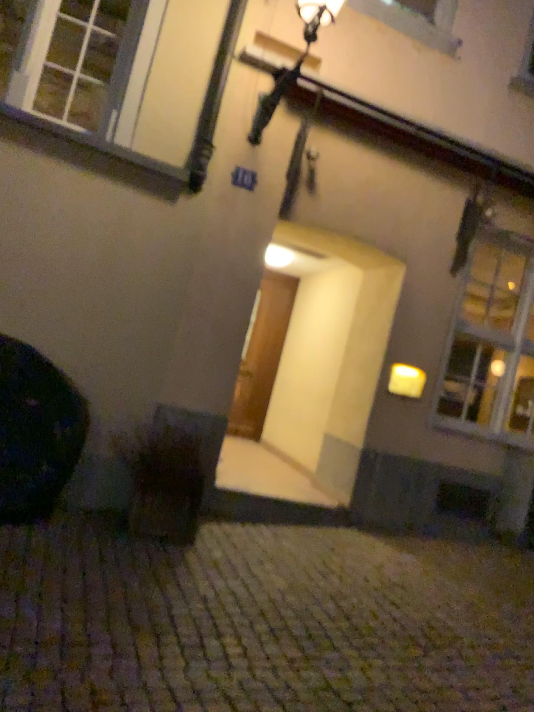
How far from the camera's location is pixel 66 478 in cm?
447

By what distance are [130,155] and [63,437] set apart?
2.28m

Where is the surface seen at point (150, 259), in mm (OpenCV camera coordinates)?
(-955, -739, 4930)

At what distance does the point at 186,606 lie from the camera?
3.34 metres

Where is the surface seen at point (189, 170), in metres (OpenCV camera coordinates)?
(-0.63, -1.47, 4.93)

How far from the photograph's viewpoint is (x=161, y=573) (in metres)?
3.72

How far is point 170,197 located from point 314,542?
9.90ft

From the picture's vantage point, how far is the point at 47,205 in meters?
4.65

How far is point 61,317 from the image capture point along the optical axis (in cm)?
472

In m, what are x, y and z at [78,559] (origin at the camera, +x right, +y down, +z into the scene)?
(-1.18, 1.32, 3.73)

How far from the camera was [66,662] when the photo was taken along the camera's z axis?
2.63 metres

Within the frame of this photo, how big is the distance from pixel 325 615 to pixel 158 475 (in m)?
1.65

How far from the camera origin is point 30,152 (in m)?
4.58

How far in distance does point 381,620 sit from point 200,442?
1.80m

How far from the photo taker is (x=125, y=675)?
8.33ft

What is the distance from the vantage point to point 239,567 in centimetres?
399

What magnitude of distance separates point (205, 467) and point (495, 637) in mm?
2249
